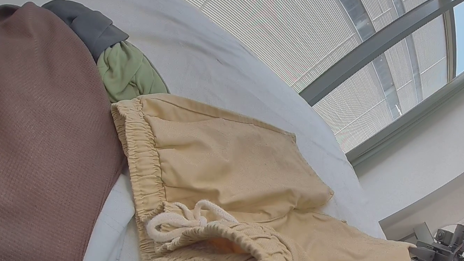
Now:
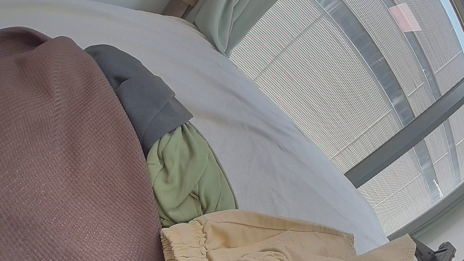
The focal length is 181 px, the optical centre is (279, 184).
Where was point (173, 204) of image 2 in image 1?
[118, 91]
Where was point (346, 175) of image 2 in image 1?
[301, 93]
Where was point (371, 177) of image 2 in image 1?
[327, 94]
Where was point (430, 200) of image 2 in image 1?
[390, 119]
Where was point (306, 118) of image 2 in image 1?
[255, 37]
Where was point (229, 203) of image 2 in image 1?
[161, 88]
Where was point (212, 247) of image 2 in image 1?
[148, 114]
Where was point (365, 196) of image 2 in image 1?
[324, 118]
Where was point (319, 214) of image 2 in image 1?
[259, 115]
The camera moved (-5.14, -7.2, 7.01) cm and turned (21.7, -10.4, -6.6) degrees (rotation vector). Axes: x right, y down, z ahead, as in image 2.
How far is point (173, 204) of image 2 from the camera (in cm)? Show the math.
Match in image 1: (118, 91)
Lens distortion: too large to triangulate
Depth: about 13.7 cm
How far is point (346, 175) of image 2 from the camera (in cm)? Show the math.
Match in image 1: (301, 93)
Lens distortion: too large to triangulate
Depth: about 149.3 cm
